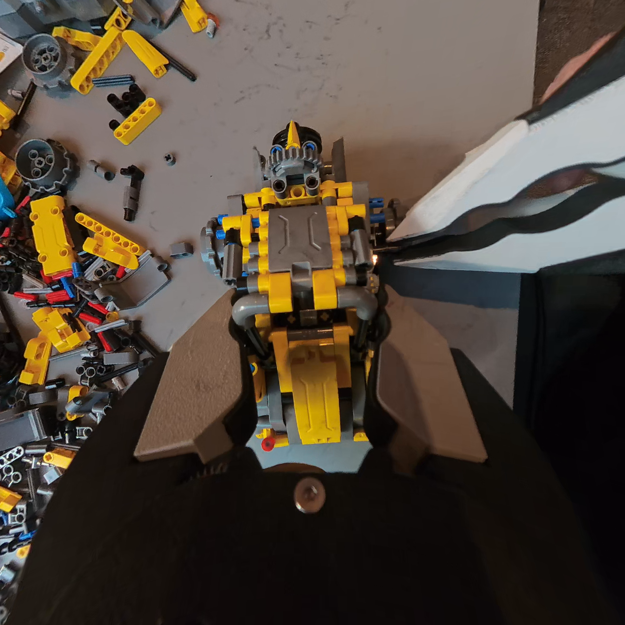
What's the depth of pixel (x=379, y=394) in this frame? 7.4 cm
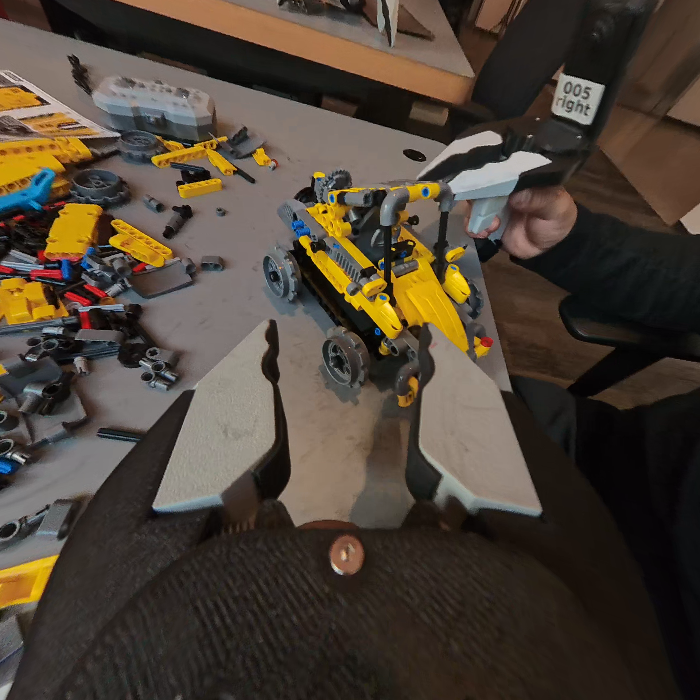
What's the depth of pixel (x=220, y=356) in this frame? 18.8 cm
